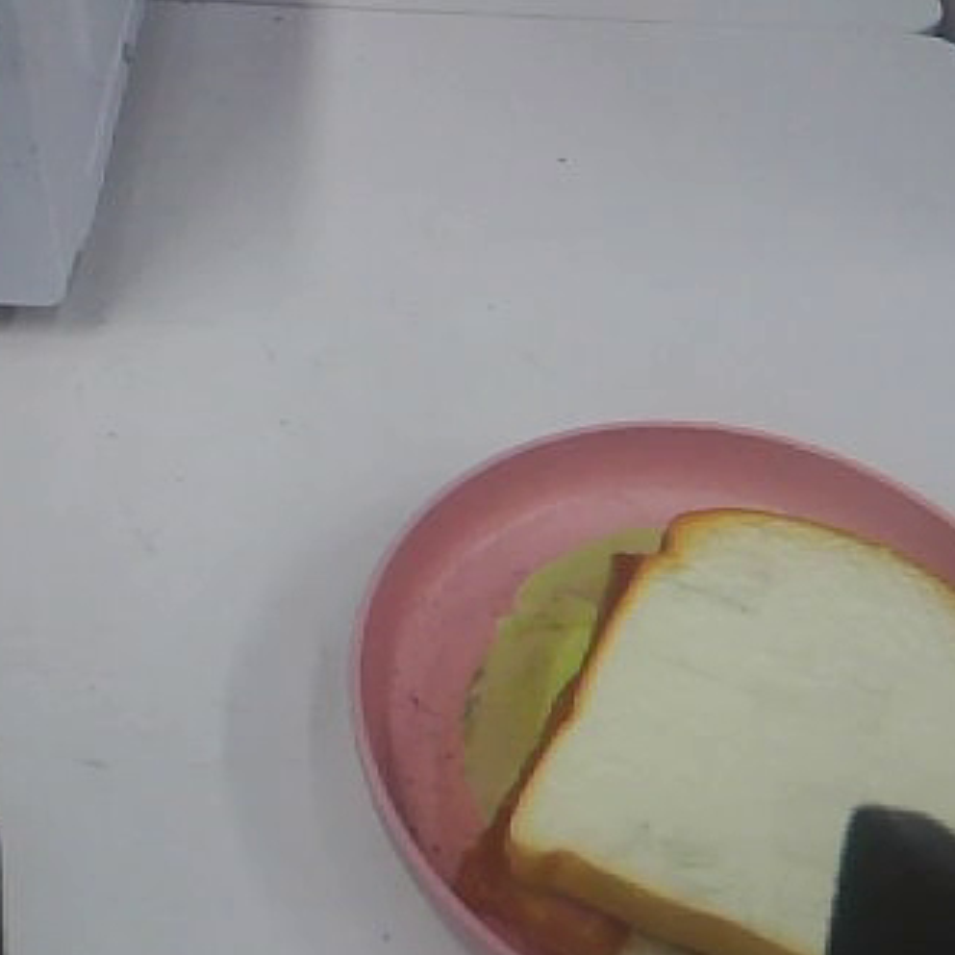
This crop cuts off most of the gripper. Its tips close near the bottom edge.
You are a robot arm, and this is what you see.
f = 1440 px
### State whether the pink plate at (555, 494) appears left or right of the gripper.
right

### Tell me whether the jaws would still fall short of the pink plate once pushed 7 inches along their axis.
yes

